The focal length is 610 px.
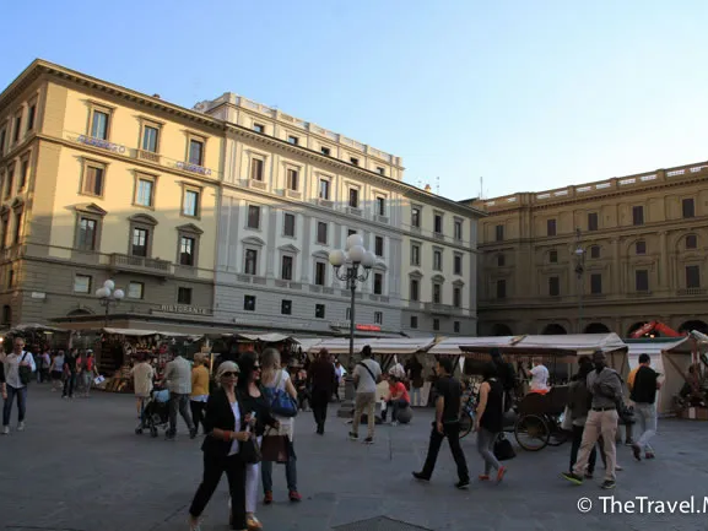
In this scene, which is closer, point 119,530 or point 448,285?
point 119,530

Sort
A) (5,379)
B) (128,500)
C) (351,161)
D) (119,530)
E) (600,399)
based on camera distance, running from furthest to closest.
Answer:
(351,161) → (5,379) → (600,399) → (128,500) → (119,530)

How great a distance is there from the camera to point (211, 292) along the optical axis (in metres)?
37.3

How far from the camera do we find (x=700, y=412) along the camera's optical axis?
57.8ft

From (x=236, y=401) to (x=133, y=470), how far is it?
3457 mm

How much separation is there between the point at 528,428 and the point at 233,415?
718cm

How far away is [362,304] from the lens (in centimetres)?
4470

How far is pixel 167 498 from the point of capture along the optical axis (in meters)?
6.30

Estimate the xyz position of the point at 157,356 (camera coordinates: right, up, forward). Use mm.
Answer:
(-7643, -3535, 23698)

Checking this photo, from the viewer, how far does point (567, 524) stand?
19.0 feet

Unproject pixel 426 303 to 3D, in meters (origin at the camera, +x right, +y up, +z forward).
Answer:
(5.83, -3.06, 49.25)

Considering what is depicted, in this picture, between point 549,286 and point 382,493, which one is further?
point 549,286

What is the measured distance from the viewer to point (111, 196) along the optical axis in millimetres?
33697

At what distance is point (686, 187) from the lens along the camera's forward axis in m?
47.3

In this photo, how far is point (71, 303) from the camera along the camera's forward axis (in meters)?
32.1

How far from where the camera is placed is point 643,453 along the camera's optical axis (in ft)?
32.1

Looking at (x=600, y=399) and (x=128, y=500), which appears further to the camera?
(x=600, y=399)

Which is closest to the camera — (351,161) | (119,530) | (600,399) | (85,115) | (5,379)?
(119,530)

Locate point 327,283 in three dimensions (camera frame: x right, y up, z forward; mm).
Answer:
(-1905, -1299, 43075)

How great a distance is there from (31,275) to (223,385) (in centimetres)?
2981

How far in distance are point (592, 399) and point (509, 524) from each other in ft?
9.11

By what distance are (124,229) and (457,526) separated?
32.1m

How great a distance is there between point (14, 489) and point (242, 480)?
122 inches
